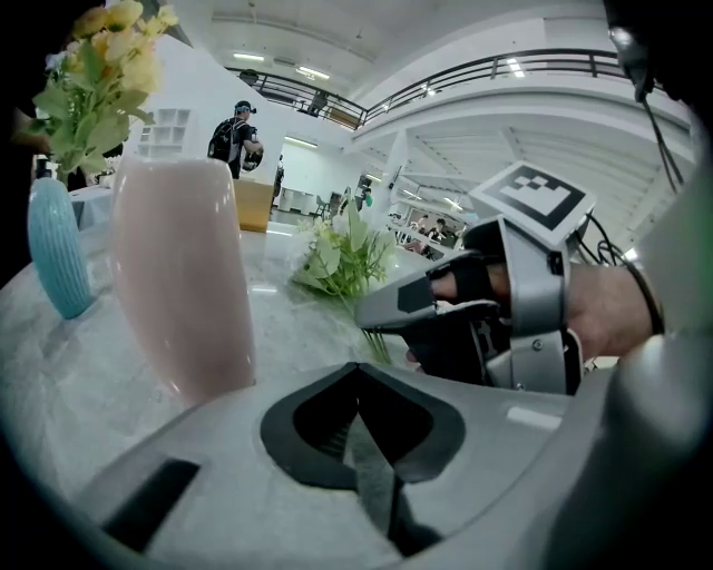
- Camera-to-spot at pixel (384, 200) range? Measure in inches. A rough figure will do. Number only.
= 107
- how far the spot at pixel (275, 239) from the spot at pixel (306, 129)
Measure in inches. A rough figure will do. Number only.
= 195
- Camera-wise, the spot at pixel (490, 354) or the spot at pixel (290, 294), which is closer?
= spot at pixel (490, 354)
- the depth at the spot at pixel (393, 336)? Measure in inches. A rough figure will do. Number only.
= 8
